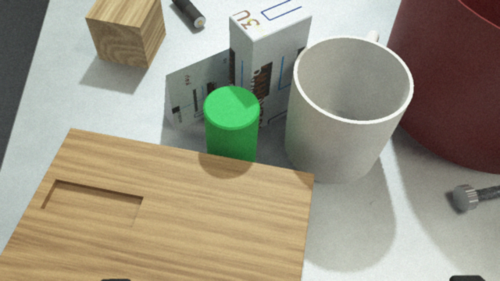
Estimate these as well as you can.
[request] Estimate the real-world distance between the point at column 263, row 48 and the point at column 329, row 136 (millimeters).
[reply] About 73 mm
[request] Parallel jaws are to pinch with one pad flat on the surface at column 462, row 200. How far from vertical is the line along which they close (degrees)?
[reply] About 90°
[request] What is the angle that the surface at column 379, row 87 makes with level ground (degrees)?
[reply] About 89°
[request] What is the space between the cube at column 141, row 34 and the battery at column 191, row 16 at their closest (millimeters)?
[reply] About 26 mm
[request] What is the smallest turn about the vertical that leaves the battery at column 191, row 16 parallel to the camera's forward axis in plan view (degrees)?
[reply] About 37°
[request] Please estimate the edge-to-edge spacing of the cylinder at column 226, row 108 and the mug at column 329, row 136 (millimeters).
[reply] About 24 mm
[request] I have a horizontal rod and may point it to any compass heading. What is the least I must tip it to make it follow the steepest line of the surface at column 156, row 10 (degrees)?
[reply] About 90°
